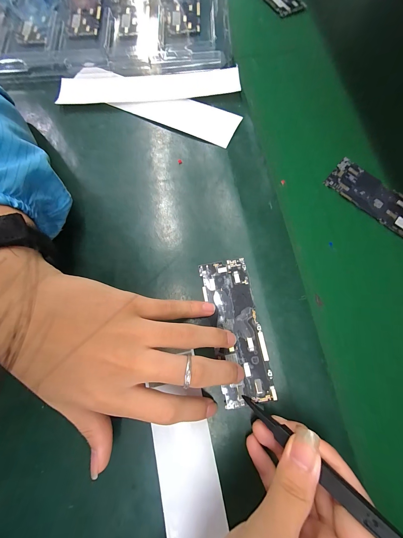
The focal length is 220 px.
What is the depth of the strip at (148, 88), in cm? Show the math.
Opposite edges: (59, 93), (240, 81)
Actual size ≈ 23.0 cm
Size in pixels = √((240 − 59)² + (93 − 81)²) = 181 px
Distance = focal length × actual size ÷ size in pixels = 220 × 23.0 ÷ 181 = 28.0 cm
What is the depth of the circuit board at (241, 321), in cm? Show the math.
Opposite edges: (214, 263), (243, 407)
Actual size ≈ 13.2 cm
Size in pixels = √((243 − 214)² + (407 − 263)²) = 147 px
Distance = focal length × actual size ÷ size in pixels = 220 × 13.2 ÷ 147 = 19.8 cm
